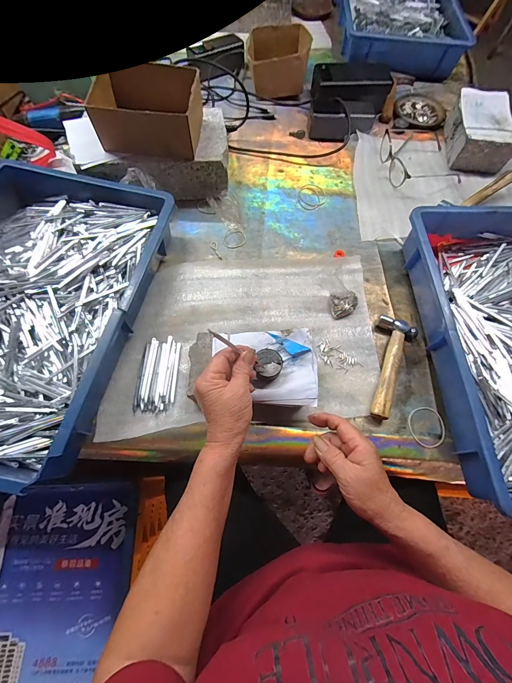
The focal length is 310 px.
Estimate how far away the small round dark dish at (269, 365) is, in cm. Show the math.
Edges: (267, 348), (267, 382)
Actual size ≈ 4.4 cm
Size in the image = 382 - 348 = 34 px
Distance from the camera = focal length * actual size / size in the image = 310 * 4.4 / 34 = 40.1 cm
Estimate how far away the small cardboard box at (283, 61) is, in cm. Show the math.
Edges: (279, 24), (279, 99)
Actual size ≈ 16.9 cm
Size in the image = 99 - 24 = 75 px
Distance from the camera = focal length * actual size / size in the image = 310 * 16.9 / 75 = 69.9 cm
